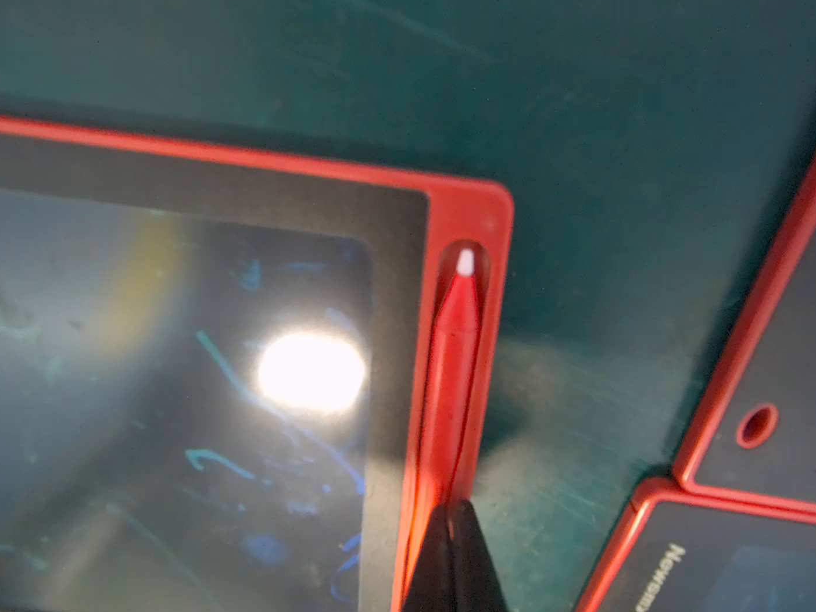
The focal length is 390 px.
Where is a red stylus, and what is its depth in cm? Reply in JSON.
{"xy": [456, 328], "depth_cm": 7.5}
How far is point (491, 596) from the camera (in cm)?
7.1
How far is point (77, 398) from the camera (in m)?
0.087
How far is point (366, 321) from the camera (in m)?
0.079
